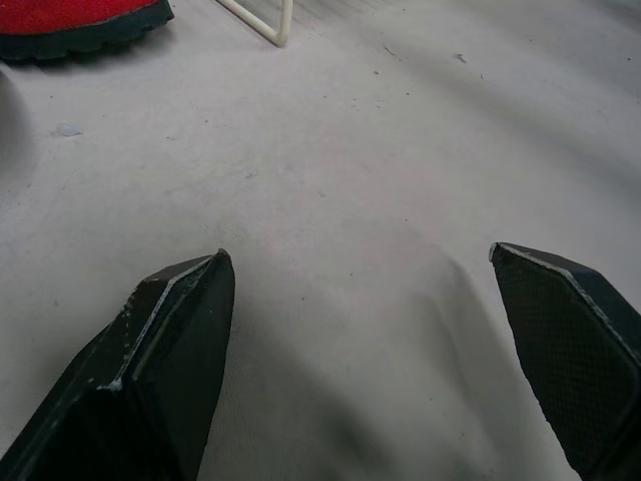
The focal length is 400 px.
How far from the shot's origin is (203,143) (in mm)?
134

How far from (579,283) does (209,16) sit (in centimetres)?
18.8

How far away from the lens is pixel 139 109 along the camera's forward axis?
5.51 inches

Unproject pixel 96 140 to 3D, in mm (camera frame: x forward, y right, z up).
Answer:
(128, -73, 31)

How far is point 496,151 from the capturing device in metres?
0.162

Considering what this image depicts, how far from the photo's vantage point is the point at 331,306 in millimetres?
107

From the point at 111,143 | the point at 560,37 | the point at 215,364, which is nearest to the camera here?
the point at 215,364

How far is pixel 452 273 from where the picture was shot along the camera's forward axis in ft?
0.395

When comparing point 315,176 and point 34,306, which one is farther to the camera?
point 315,176

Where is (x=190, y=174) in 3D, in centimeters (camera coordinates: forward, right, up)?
(12.5, -4.2, 2.0)

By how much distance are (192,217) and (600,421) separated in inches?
4.09

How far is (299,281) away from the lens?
0.110 m

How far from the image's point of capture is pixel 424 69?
19.3 centimetres

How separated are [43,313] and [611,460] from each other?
0.383ft

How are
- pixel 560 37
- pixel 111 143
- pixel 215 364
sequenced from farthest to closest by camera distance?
pixel 560 37
pixel 111 143
pixel 215 364

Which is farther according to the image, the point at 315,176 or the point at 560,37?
the point at 560,37

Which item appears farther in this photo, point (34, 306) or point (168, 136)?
point (168, 136)

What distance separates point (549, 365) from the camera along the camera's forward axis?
3.03 inches

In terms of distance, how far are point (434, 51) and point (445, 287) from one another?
0.474 feet

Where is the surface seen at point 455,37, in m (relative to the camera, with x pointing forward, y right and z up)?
(0.220, 0.074, 0.111)

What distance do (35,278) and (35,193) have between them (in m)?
0.029

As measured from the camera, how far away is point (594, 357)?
0.064 m

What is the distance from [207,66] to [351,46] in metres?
0.073
